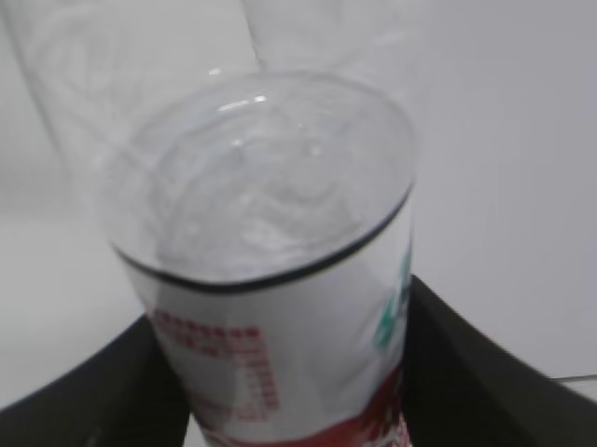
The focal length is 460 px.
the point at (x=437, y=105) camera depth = 0.33 m
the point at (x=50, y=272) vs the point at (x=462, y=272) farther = The point at (x=462, y=272)
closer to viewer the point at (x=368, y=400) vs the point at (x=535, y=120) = The point at (x=368, y=400)
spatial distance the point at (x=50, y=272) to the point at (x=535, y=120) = 0.30 m
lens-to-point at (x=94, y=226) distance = 0.27 m
